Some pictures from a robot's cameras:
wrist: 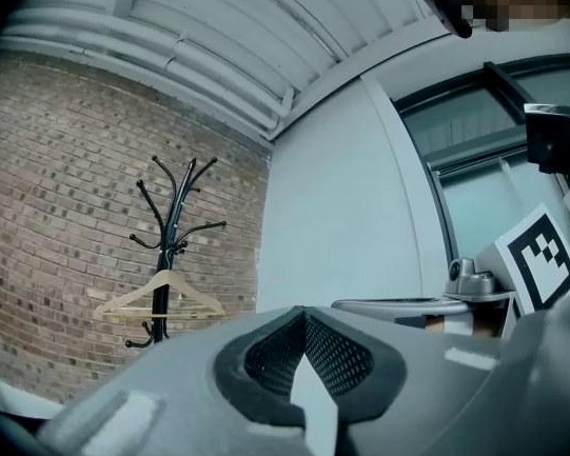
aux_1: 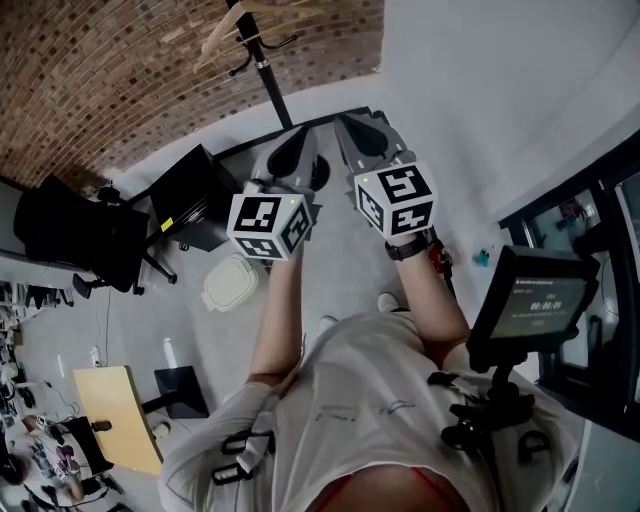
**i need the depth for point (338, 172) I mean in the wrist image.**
Point (338, 172) is at a depth of 32.9 inches.

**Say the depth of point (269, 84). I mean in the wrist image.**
The photo places point (269, 84) at a depth of 46.5 inches.

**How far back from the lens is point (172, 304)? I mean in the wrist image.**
Point (172, 304) lies at roughly 29.8 inches from the camera.

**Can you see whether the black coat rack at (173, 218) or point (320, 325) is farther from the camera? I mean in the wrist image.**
Measured from the camera, the farther of the black coat rack at (173, 218) and point (320, 325) is the black coat rack at (173, 218).

